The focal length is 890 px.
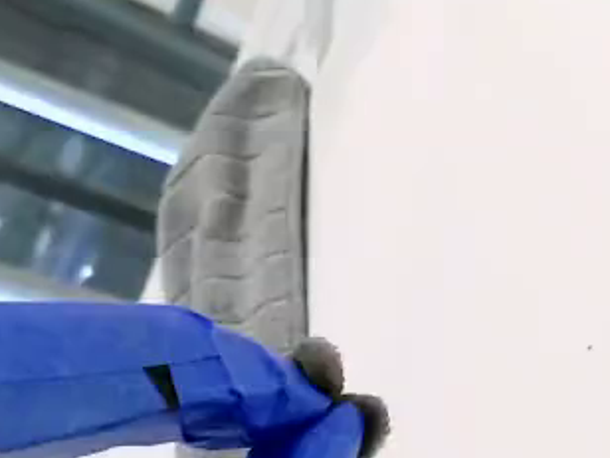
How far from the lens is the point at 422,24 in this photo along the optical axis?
298 mm

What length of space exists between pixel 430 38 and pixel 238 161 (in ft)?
0.474

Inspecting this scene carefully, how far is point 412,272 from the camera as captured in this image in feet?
0.779

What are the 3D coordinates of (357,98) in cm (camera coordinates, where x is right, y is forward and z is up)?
(1.9, 33.4, 4.8)

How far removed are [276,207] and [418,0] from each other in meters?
0.099

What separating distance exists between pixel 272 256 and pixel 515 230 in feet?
0.513

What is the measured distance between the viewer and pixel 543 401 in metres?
0.165

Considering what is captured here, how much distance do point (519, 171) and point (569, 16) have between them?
0.038 m

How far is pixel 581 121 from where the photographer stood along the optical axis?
0.187m

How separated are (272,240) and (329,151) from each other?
4.1cm

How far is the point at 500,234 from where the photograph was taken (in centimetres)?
20.2

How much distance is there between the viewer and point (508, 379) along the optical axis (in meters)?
0.178

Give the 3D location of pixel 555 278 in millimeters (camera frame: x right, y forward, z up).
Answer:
(50, 176, -10)

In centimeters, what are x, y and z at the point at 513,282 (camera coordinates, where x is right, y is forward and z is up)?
(4.5, 19.0, -1.1)

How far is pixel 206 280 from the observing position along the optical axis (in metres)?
0.373

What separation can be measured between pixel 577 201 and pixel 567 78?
35mm

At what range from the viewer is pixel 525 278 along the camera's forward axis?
7.33 inches

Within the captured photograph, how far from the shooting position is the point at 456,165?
23.6 cm
